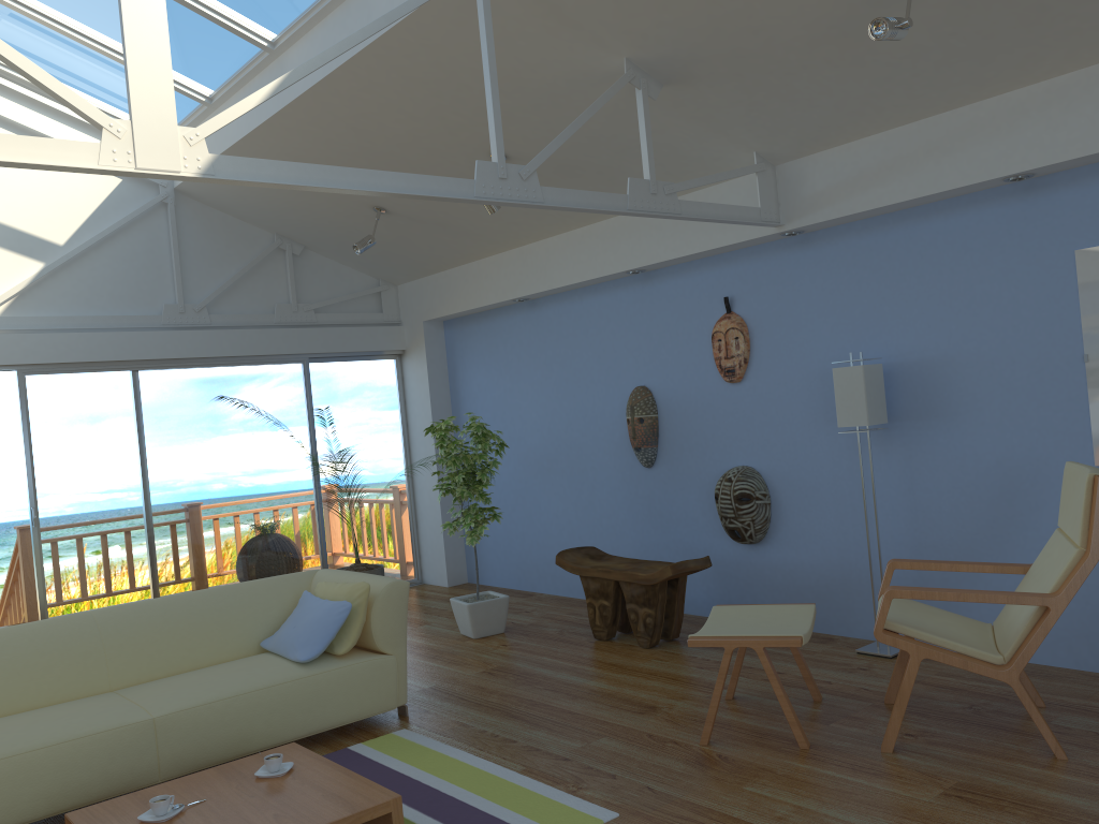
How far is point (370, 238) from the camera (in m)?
6.533
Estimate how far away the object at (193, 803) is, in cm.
307.2
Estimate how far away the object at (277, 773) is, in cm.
331.1
